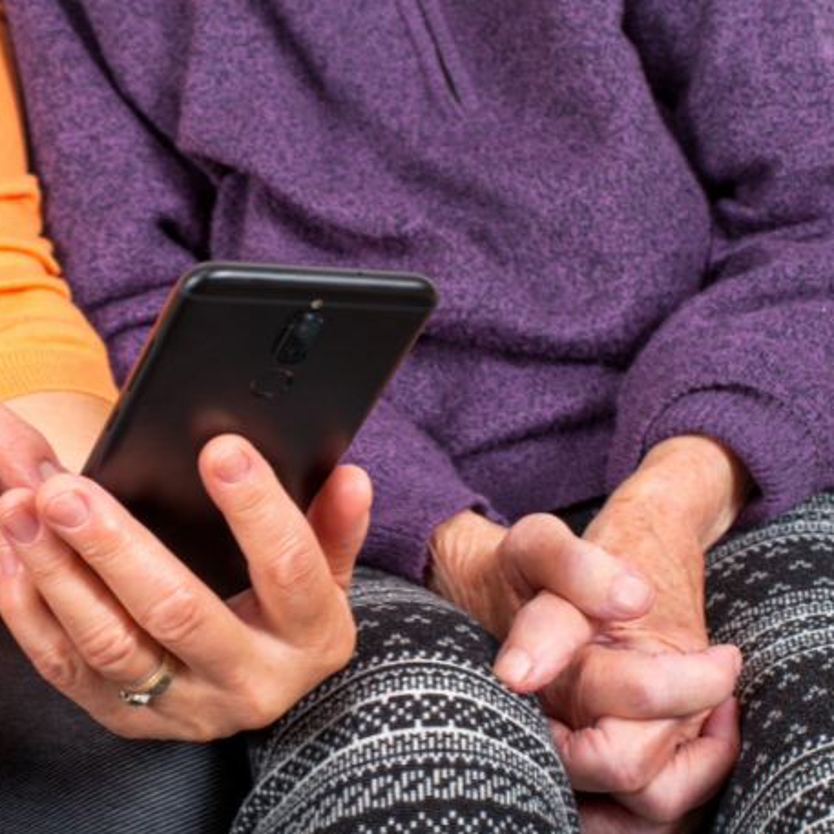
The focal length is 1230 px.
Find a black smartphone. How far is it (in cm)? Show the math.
Position in the image: (250, 391)
Opposite edges: (123, 504), (415, 274)
Span in the image = √((415 - 123)² + (504 - 274)²) = 372 px
True span ≈ 11.3 cm
Distance = focal length × true span / span in the image = 1230 × 11.3 / 372 = 37.4 cm
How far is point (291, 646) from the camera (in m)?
0.431
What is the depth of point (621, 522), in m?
0.529
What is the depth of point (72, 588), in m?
0.393
